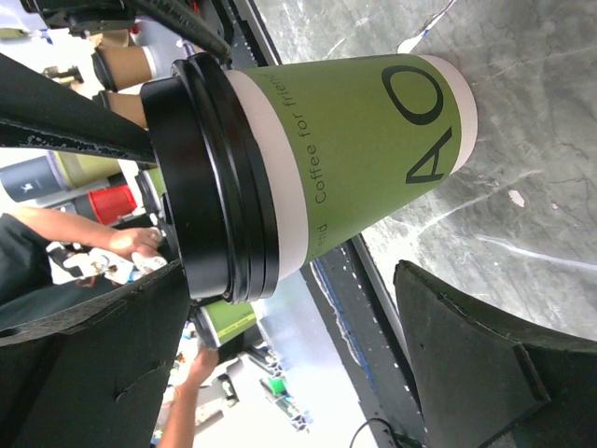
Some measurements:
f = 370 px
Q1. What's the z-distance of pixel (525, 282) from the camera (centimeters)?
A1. Roughly 16.7 cm.

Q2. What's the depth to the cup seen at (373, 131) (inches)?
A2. Roughly 5.0 in.

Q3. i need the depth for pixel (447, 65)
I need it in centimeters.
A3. Roughly 15.8 cm.

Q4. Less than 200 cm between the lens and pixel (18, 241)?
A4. Yes.

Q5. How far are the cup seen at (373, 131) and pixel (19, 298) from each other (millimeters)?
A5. Roughly 988 mm.

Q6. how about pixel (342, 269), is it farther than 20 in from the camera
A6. No.

